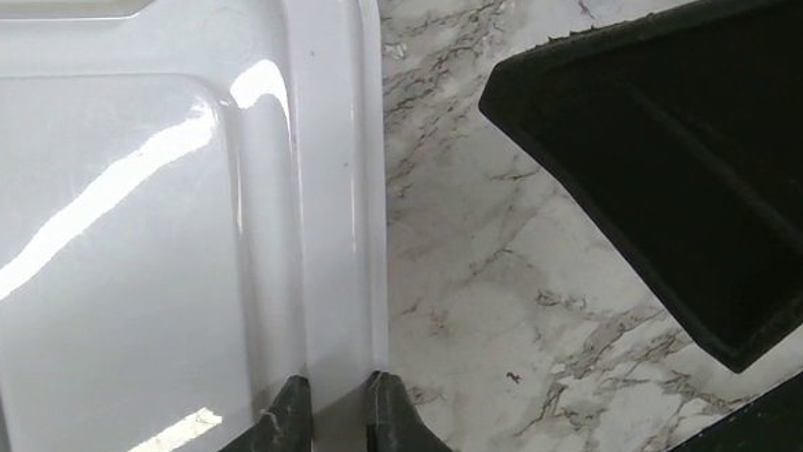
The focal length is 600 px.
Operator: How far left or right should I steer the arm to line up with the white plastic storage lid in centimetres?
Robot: Probably 5.6 cm to the left.
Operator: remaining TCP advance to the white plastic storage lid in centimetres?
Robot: I'd say 2.8 cm.
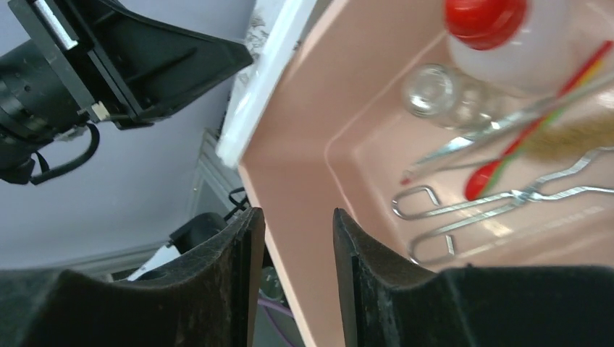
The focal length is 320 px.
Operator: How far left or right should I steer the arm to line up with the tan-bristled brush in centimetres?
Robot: Probably 19.5 cm to the right.
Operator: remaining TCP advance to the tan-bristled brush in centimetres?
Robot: I'd say 8.8 cm.
